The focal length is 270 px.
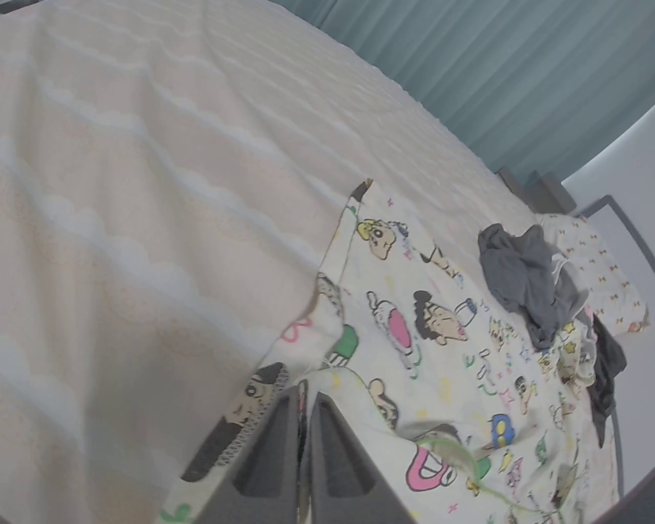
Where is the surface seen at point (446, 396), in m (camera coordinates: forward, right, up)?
(0.186, 0.093, -0.104)

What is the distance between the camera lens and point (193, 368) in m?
0.105

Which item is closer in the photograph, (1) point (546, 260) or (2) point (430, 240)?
(2) point (430, 240)

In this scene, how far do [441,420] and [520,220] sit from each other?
968mm

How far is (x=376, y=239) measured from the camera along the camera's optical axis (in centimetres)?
23.5

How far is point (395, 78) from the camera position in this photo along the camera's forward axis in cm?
106.7

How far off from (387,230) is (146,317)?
8.34 inches

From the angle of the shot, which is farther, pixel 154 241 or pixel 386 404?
pixel 386 404

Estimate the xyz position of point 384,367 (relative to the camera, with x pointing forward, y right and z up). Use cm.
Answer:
(16.4, 3.7, -6.7)

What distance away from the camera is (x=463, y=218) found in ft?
1.415

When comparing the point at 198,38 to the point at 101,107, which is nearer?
the point at 101,107

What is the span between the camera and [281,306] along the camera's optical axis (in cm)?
14.8

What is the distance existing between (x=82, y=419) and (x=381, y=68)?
139.6 cm

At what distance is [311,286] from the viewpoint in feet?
0.552

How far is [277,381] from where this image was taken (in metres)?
0.121

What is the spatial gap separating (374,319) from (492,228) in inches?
14.28

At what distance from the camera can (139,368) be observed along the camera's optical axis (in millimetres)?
91

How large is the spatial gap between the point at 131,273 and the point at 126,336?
0.102ft

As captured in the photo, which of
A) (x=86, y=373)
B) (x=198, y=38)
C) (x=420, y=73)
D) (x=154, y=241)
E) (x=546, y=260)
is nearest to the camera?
(x=86, y=373)

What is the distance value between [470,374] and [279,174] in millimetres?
244

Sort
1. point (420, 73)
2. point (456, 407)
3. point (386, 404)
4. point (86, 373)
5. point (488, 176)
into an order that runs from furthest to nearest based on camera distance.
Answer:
point (420, 73)
point (488, 176)
point (456, 407)
point (386, 404)
point (86, 373)

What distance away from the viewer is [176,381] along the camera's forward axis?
0.097 meters

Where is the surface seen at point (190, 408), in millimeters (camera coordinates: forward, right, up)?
(95, -57, -62)
